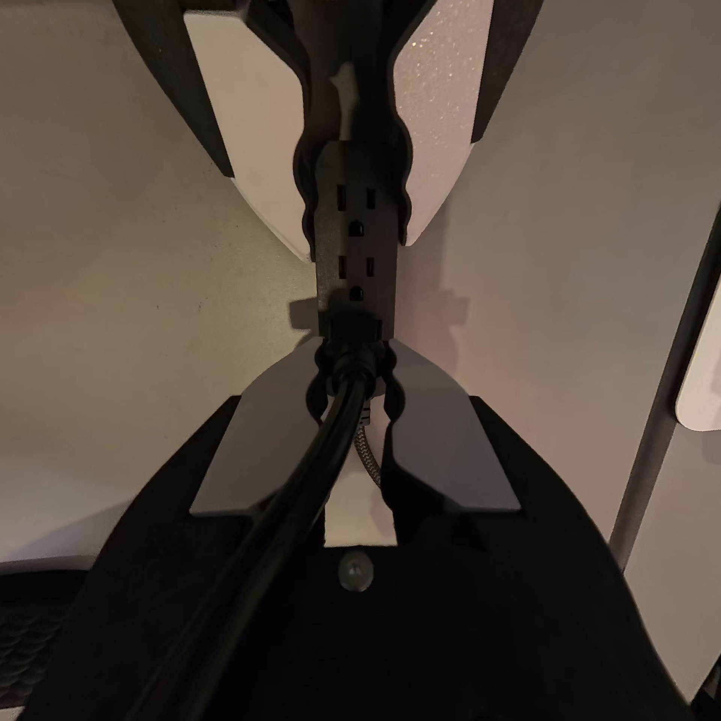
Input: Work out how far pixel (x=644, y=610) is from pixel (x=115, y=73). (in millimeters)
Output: 554 mm
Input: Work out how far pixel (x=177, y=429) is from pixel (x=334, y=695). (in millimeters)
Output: 189 mm
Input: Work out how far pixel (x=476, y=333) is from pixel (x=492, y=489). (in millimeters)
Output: 131 mm
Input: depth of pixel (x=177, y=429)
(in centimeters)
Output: 19 cm
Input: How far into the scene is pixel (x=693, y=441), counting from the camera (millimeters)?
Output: 225 mm
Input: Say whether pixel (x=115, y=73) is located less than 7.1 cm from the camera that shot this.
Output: no
